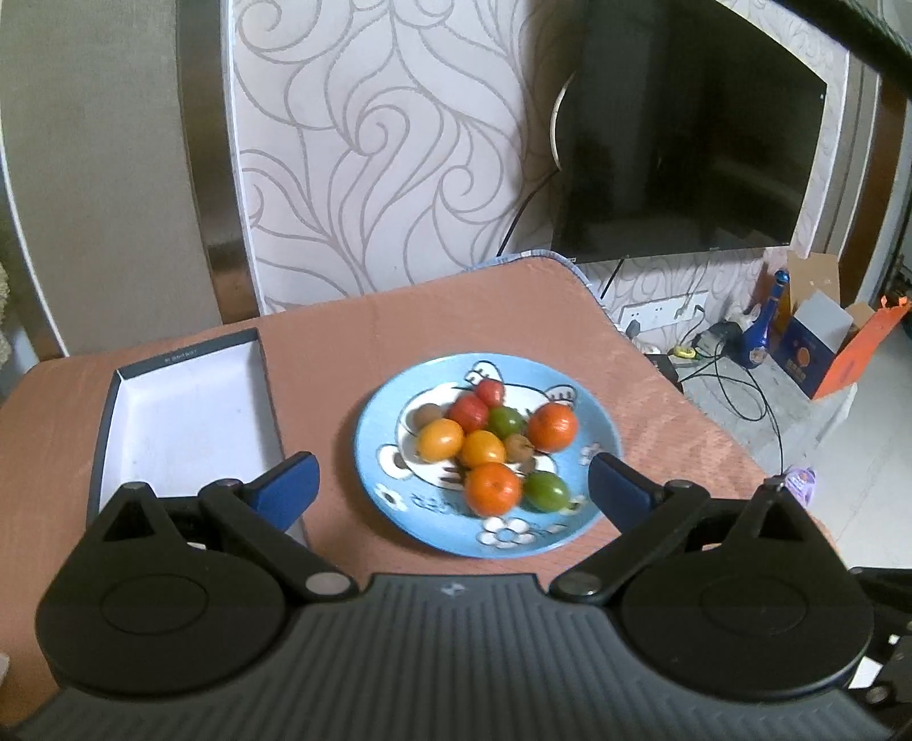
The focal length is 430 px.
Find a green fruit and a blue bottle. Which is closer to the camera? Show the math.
Green fruit: at (546, 492), depth ≈ 28.3 cm
Blue bottle: at (761, 337), depth ≈ 99.4 cm
Compare the depths: 28.3 < 99.4
Closer: green fruit
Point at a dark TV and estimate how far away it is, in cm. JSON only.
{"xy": [684, 143], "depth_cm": 61.3}
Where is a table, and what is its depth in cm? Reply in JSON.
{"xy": [456, 308], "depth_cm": 52.2}
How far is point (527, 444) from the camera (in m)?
0.324
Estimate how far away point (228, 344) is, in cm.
39.2
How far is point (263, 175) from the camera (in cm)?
49.2
